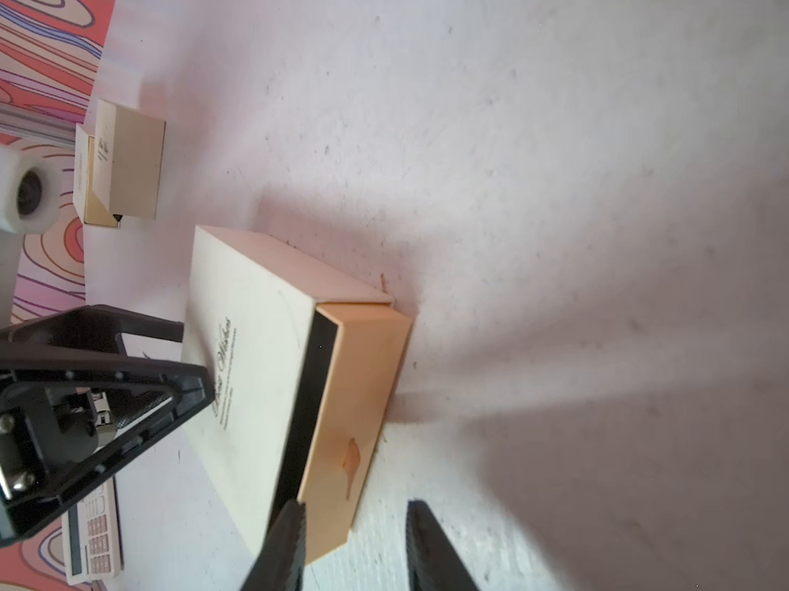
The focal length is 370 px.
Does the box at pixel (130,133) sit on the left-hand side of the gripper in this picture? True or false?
True
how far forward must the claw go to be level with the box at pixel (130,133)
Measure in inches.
10.3 inches
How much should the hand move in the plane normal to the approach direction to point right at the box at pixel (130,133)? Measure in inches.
Left: 7.2 inches / up: 3.0 inches
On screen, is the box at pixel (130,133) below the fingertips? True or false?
False
